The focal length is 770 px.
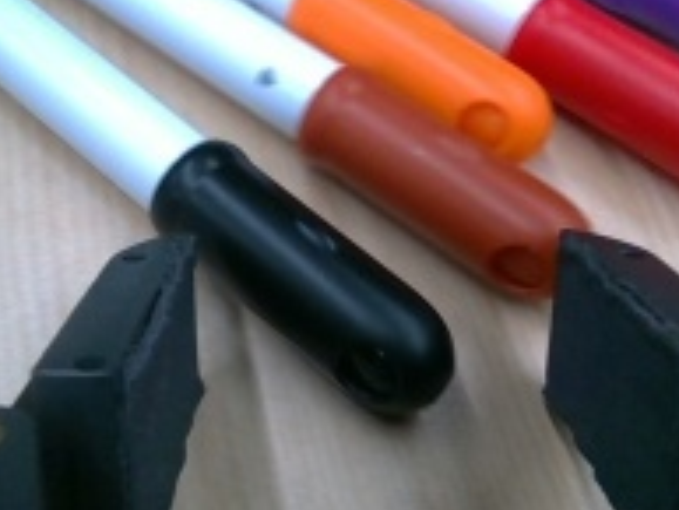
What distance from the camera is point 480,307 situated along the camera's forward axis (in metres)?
0.117

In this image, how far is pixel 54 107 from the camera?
121 mm

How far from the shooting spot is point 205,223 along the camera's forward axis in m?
0.096

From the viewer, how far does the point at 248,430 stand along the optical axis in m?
0.105

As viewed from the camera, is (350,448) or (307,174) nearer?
(350,448)

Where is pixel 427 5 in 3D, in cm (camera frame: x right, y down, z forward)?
(1.6, -4.6, 14.0)

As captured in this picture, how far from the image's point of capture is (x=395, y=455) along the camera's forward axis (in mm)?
104

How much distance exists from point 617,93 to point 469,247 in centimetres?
3.9

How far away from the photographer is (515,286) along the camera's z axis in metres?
0.113

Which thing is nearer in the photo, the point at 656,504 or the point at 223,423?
the point at 656,504

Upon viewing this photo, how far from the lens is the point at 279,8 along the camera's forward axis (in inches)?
5.35

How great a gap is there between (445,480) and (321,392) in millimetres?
20

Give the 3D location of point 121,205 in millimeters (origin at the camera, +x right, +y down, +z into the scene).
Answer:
(-35, -8, 122)

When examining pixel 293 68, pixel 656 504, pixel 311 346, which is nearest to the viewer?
pixel 656 504

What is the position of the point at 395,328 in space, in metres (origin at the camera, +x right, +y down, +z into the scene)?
(0.007, 0.009, 0.091)

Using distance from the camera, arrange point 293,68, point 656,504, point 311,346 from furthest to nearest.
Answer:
point 293,68, point 311,346, point 656,504

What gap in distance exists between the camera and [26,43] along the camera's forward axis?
0.408 ft

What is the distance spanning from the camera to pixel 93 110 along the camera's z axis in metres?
0.119

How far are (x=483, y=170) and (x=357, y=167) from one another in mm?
19

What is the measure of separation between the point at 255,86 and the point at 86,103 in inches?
1.07

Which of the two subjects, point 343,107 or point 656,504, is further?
point 343,107
